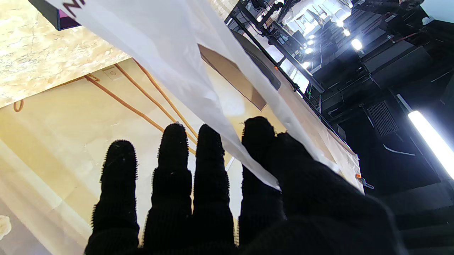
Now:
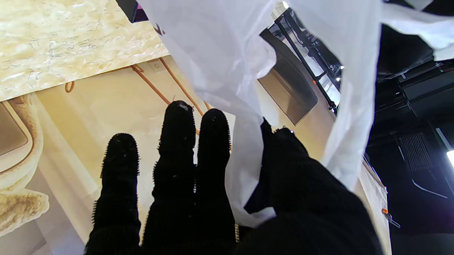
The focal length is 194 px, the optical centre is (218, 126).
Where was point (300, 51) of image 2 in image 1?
[260, 42]
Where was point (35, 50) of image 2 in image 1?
out of view
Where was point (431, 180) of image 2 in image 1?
[399, 142]
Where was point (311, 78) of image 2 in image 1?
[272, 65]
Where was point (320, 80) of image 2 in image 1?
[281, 66]
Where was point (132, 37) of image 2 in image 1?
[76, 47]
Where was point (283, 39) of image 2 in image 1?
[243, 33]
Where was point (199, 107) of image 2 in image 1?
[163, 106]
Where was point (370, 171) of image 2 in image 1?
[339, 142]
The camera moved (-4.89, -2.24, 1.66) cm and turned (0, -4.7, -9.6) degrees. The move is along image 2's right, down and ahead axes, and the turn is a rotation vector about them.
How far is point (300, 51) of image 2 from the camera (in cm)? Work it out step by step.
Match in image 1: (260, 42)
Lens distortion: small
Corrected for the turn = (260, 42) rotated by (0, 4.7, 9.6) degrees = (291, 50)
Disparity in x = 291 - 300 = -9 px, too small to triangulate
Depth by eye ~ 105.8 cm
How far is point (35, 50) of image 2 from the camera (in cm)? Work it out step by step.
Match in image 1: out of view, so can't triangulate
Depth by eye ~ 27.4 cm
